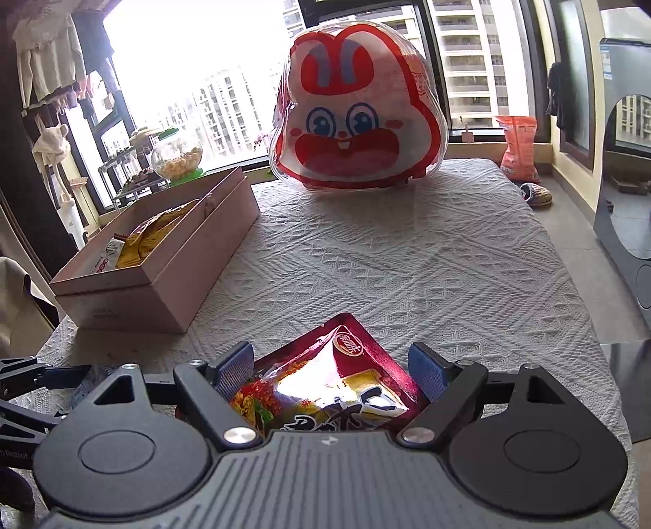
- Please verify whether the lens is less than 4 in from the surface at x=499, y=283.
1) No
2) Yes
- 1) No
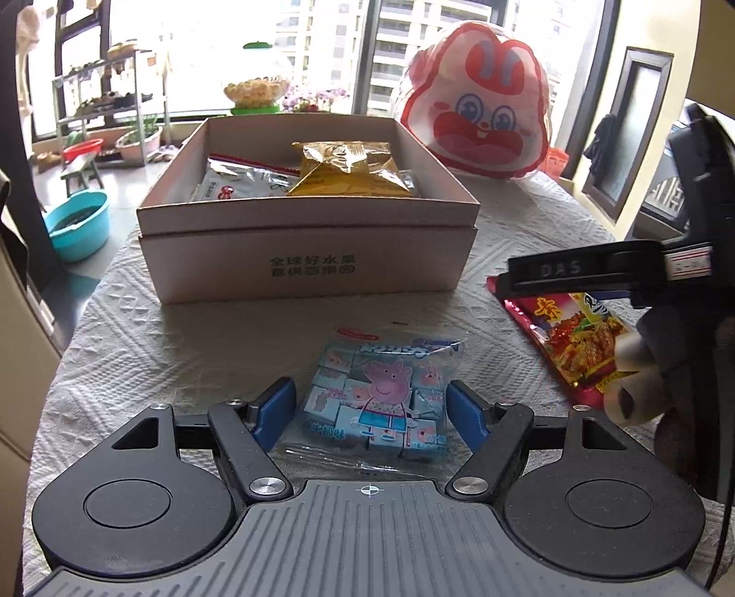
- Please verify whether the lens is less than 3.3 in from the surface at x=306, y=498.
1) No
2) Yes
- 2) Yes
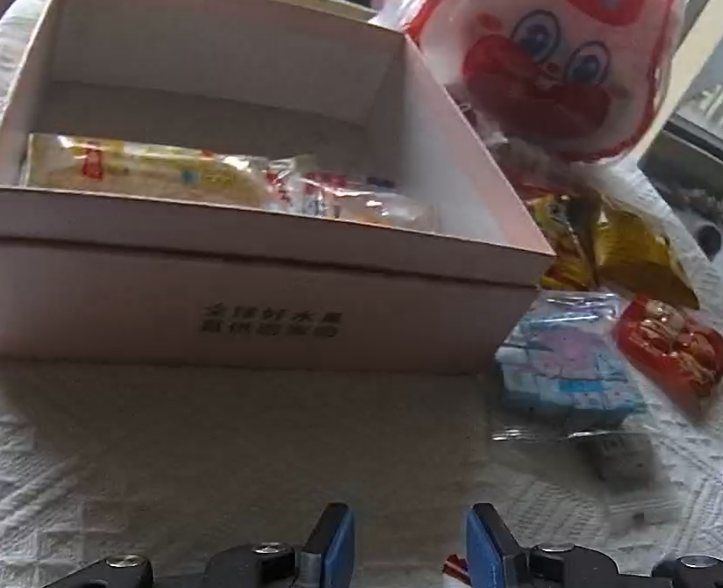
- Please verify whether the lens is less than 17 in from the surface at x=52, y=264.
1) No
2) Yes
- 2) Yes
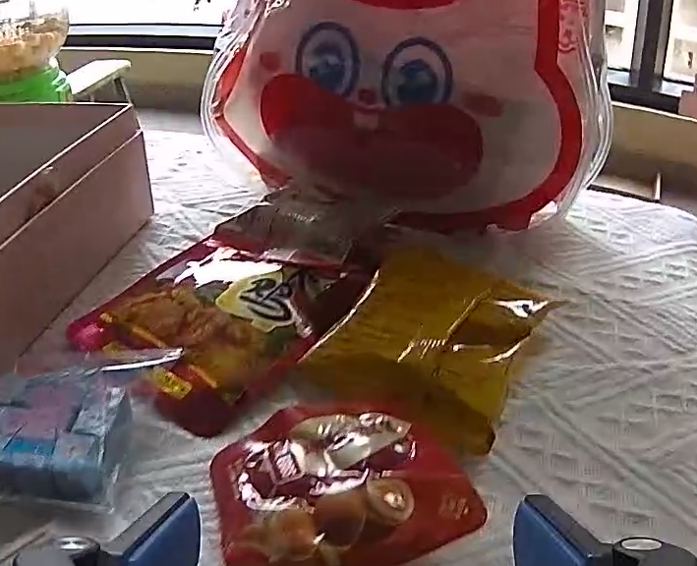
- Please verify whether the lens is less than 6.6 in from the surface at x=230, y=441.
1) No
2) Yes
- 1) No
